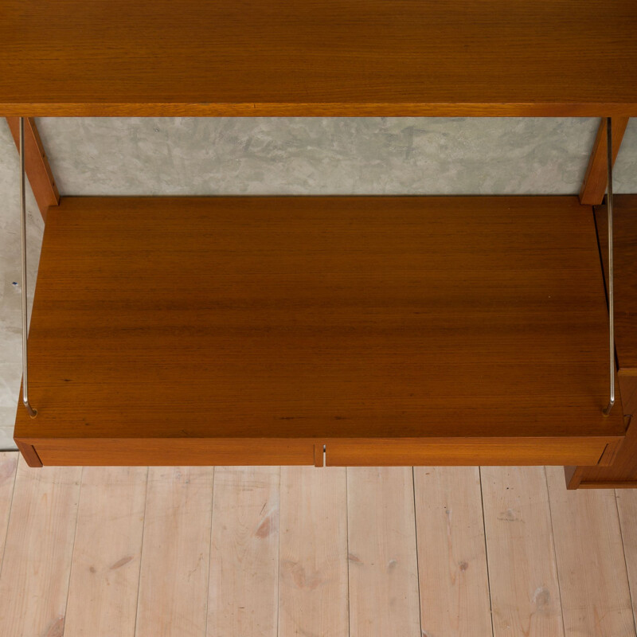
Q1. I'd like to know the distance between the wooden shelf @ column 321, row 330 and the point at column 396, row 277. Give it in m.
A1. 0.14 m

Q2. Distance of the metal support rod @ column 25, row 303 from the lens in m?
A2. 1.53 m

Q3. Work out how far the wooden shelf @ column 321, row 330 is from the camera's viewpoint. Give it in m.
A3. 1.61 m

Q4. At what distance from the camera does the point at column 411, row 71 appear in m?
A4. 1.40 m

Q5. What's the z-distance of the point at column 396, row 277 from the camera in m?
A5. 1.65 m

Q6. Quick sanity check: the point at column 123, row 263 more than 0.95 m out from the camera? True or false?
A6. True

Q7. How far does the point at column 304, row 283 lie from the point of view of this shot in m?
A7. 1.65 m

